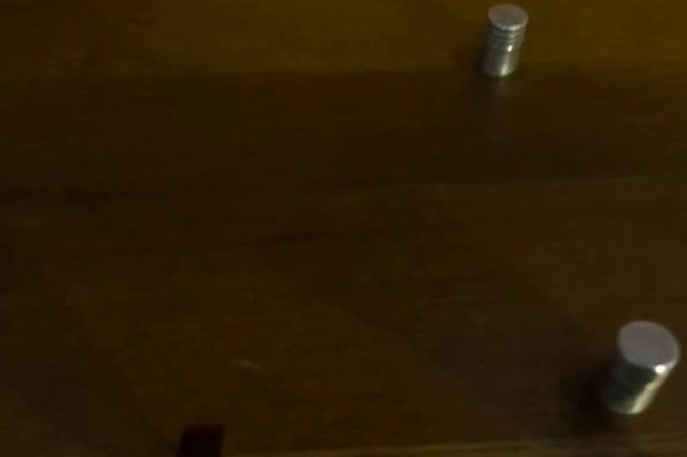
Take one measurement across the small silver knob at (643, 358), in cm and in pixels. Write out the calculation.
Actual size ≈ 1.9 cm
Endpoints: (624, 413), (656, 324)
Size in pixels = √((656 - 624)² + (413 - 324)²) = 95 px
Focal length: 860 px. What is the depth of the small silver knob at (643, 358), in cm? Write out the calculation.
Depth = focal length · actual size / size in pixels = 860 · 1.9 / 95 = 17.2 cm
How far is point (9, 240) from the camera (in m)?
0.206
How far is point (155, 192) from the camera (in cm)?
22.0
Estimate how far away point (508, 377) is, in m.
0.180
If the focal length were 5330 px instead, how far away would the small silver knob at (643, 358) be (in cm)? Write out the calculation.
Depth = focal length · actual size / size in pixels = 5330 · 1.9 / 95 = 106.6 cm
